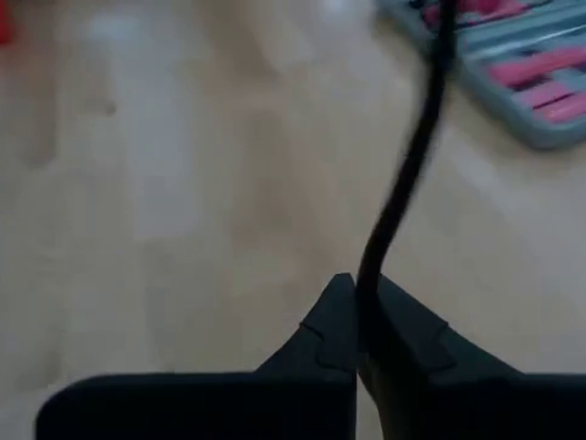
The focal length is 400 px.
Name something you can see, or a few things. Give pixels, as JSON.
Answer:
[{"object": "cord", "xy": [413, 147]}]

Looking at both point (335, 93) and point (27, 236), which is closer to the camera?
point (27, 236)

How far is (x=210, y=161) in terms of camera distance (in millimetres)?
282

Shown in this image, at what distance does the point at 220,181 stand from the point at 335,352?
0.220m

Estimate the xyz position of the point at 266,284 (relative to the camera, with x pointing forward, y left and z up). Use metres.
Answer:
(0.223, 0.014, -0.036)

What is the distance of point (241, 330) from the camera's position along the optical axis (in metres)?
0.207

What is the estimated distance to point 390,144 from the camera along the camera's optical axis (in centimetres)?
28.5

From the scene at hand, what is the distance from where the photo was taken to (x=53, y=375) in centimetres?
19.9

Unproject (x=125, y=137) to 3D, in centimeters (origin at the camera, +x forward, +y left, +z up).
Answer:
(30.2, 12.3, 6.1)

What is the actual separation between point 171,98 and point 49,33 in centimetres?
17.1

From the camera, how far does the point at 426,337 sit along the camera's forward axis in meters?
0.066

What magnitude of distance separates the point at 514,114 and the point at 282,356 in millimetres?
282

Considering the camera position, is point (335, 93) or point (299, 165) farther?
point (335, 93)

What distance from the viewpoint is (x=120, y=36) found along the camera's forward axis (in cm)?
39.0

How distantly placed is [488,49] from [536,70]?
0.142 feet

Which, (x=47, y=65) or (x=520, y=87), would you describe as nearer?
(x=520, y=87)

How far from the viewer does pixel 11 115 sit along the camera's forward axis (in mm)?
322

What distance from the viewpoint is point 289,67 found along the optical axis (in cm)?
34.8
